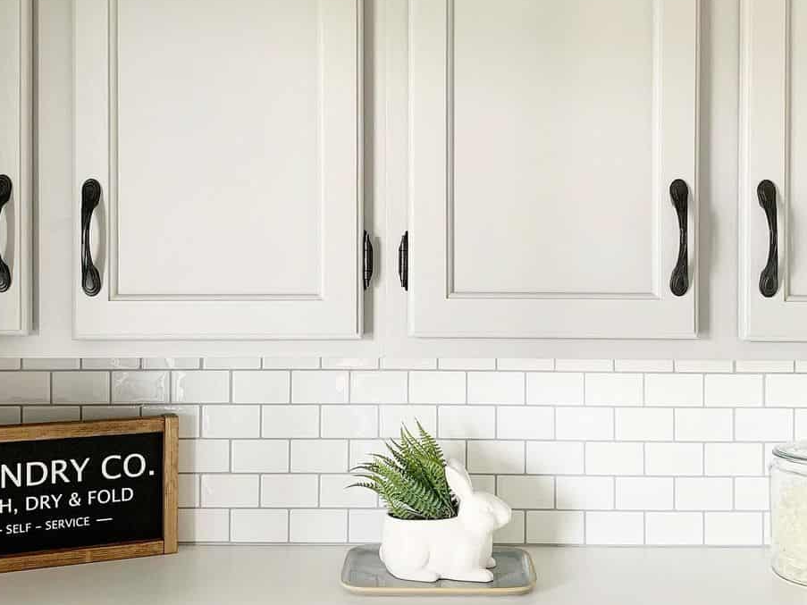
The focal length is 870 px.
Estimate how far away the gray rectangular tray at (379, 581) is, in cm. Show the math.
Edge pixels: (341, 570), (535, 573)
Actual span ≈ 29.3 cm
Span in pixels = sqrt((535 - 341)^2 + (573 - 570)^2) = 194 px
Distance = focal length * actual span / span in pixels = 870 * 29.3 / 194 = 131.4 cm
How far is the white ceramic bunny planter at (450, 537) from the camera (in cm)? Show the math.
Edge pixels: (382, 522), (509, 522)
Actual span ≈ 19.0 cm
Span in pixels = 509 - 382 = 127 px
Distance = focal length * actual span / span in pixels = 870 * 19.0 / 127 = 130.2 cm
